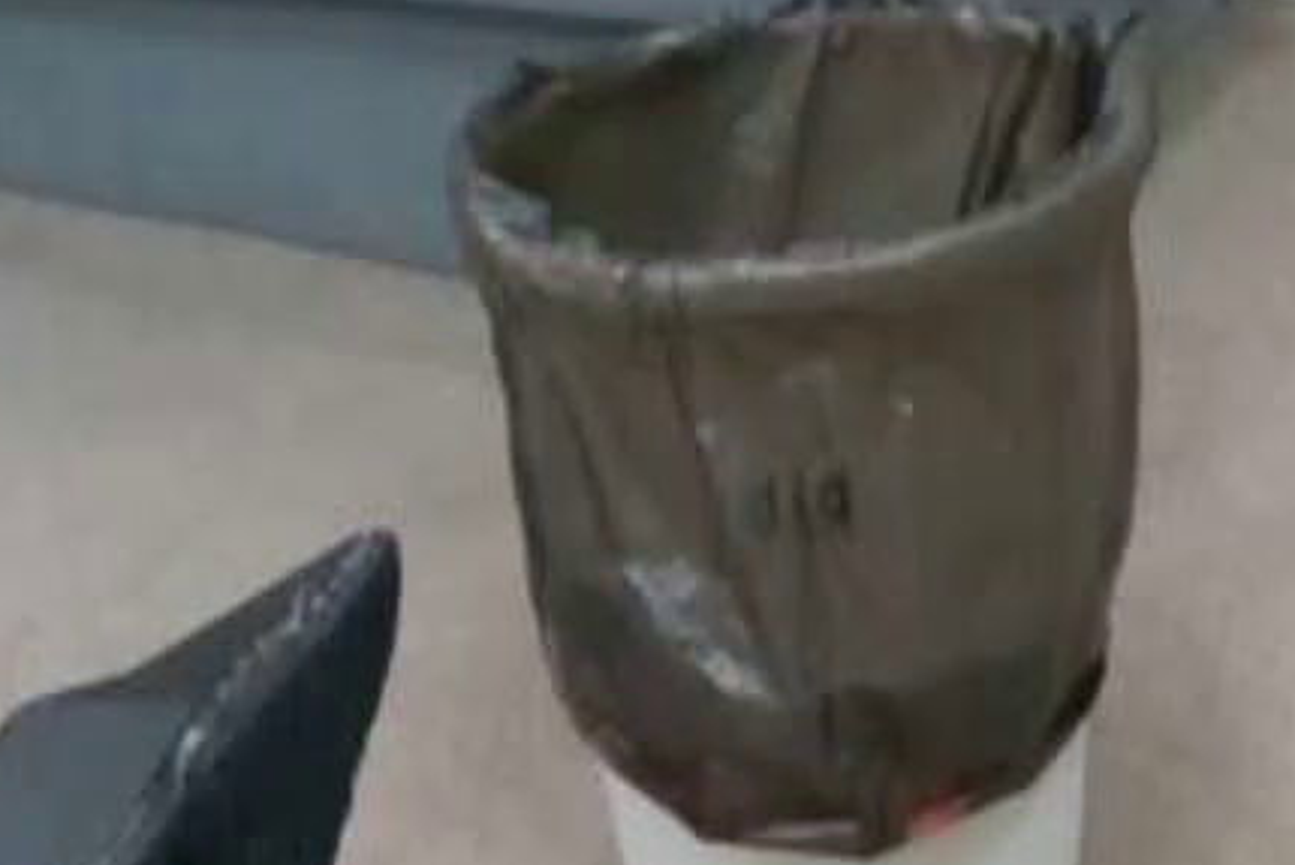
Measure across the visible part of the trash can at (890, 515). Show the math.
Real size ≈ 21.4 cm
Opposite edges: (532, 585), (1132, 469)
Size in the image = sqrt((1132 - 532)^2 + (585 - 469)^2) = 611 px
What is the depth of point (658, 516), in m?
0.462
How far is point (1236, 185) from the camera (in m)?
1.194
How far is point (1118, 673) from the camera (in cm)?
73.2
